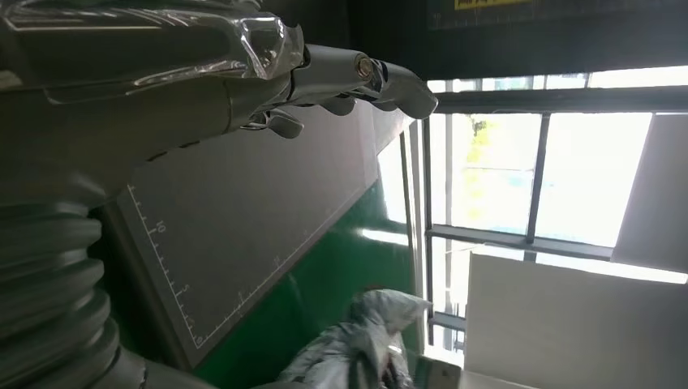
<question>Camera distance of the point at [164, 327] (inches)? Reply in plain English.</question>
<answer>Its depth is about 8.1 inches.</answer>
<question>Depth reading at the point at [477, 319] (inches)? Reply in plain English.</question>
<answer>It's 99.1 inches away.</answer>
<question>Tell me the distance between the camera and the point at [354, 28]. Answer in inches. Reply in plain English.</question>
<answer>I'd estimate 14.0 inches.</answer>
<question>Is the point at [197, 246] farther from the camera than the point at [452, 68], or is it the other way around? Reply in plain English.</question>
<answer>That's the point at [452, 68].</answer>
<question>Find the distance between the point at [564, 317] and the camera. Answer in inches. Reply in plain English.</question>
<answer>Estimated at 88.5 inches.</answer>
